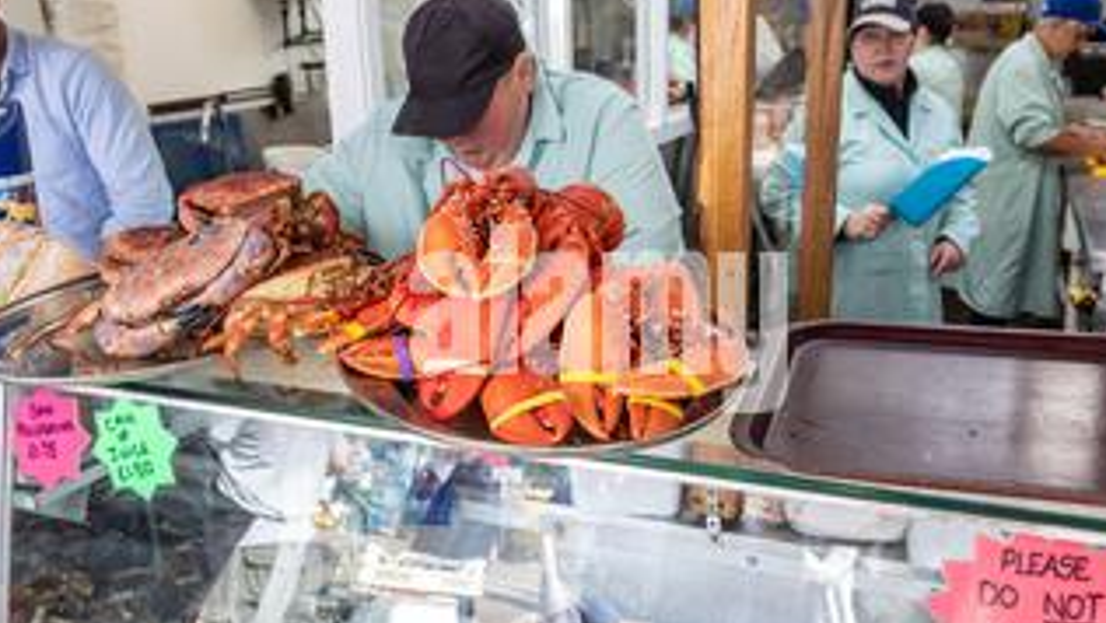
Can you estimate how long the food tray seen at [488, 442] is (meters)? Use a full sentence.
Along its longest axis, the food tray seen at [488, 442] measures 0.353 m.
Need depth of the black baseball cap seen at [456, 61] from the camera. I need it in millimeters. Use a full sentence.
The black baseball cap seen at [456, 61] sits 1922 mm from the camera.
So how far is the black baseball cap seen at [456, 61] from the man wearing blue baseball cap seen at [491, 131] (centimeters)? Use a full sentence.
A string stretched from the black baseball cap seen at [456, 61] to the man wearing blue baseball cap seen at [491, 131] would measure 16.1 cm.
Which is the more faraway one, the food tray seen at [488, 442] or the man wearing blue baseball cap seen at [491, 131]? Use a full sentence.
Between the man wearing blue baseball cap seen at [491, 131] and the food tray seen at [488, 442], the one that lies farther from the camera is the man wearing blue baseball cap.
